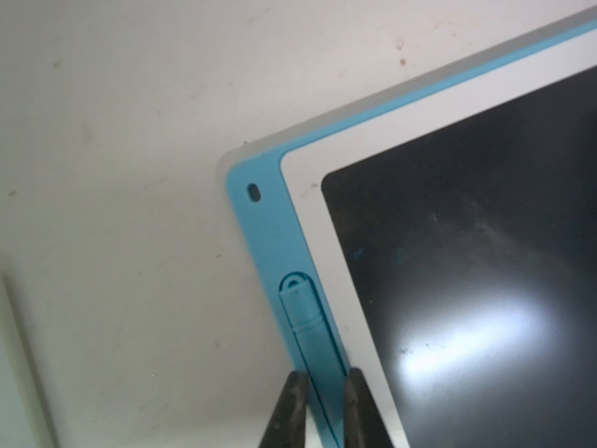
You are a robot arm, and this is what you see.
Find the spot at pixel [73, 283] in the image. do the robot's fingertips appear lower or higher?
lower
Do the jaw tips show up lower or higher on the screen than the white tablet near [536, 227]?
lower
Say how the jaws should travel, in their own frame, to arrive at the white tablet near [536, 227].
5.9 centimeters to the right, 4.0 centimeters up, 1.7 centimeters forward
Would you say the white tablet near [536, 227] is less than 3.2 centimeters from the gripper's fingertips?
no
